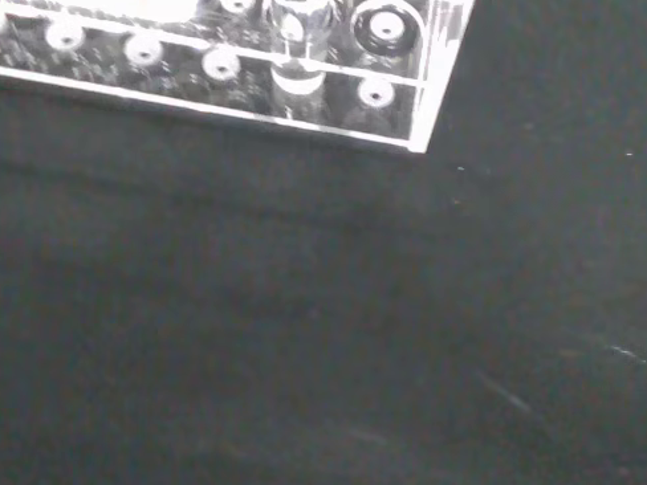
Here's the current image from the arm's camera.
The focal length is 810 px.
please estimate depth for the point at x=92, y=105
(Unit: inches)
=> 9.8 inches
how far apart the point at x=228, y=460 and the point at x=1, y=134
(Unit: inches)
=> 4.7 inches
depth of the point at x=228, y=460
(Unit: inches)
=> 8.4 inches
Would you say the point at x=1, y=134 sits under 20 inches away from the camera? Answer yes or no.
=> Yes
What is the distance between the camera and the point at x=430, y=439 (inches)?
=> 8.6 inches
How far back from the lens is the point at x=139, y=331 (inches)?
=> 8.8 inches
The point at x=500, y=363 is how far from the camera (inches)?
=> 8.9 inches
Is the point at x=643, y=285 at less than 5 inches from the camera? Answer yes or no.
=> No
